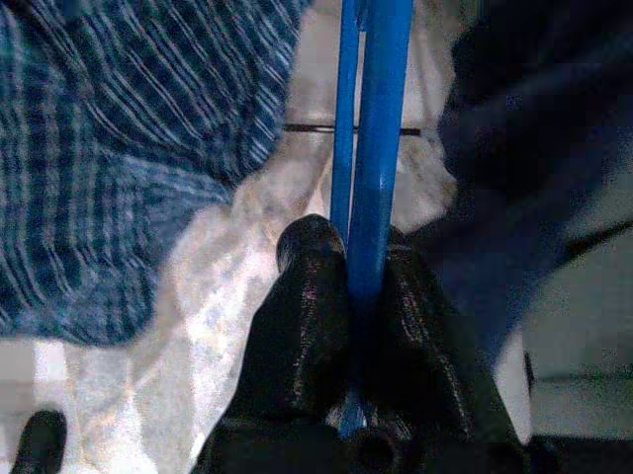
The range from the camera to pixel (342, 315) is 6 centimetres.
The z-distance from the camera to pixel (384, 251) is 7 centimetres.
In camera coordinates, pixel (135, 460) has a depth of 67 centimetres.
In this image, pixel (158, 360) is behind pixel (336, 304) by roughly 65 centimetres.
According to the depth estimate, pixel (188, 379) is 71 centimetres from the camera.
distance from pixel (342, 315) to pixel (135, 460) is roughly 77 centimetres
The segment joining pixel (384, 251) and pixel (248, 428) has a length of 4 centimetres.
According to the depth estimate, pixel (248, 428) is 6 centimetres from the camera.
